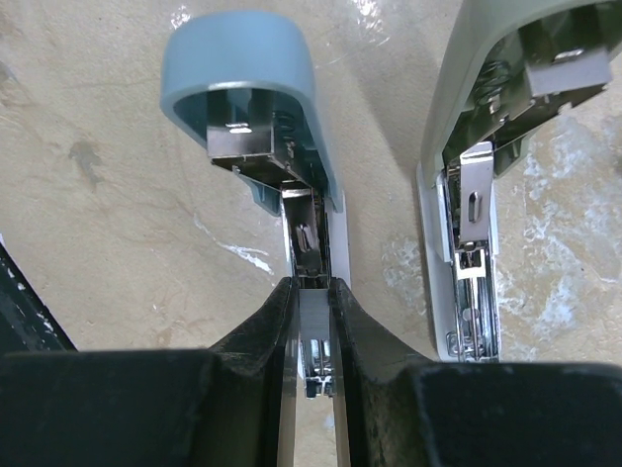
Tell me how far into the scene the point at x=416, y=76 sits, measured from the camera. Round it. 6 in
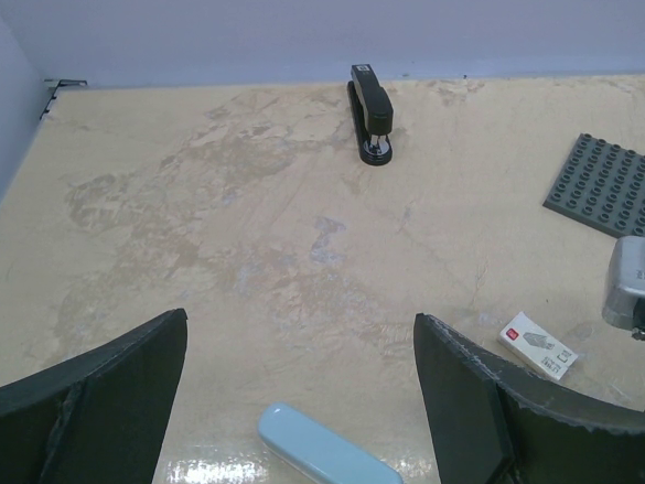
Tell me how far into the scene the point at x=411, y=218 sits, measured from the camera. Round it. 17 in
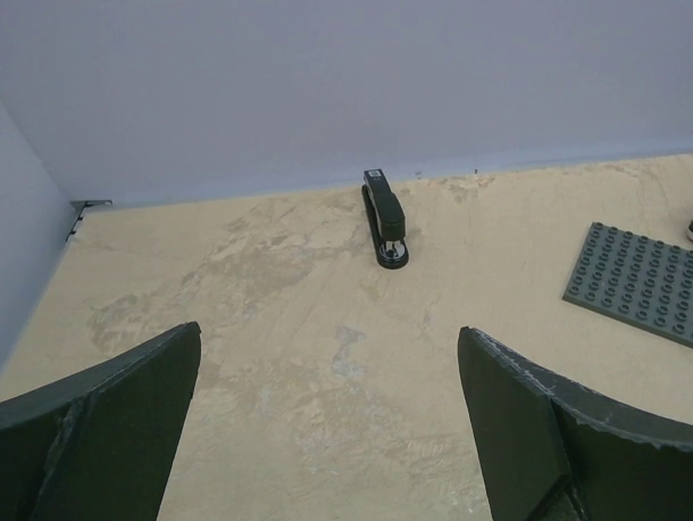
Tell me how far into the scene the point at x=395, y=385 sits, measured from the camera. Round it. 16 in
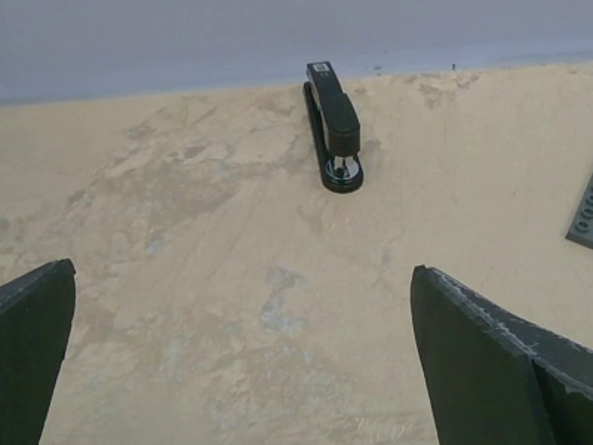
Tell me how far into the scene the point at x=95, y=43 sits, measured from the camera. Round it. 24 in
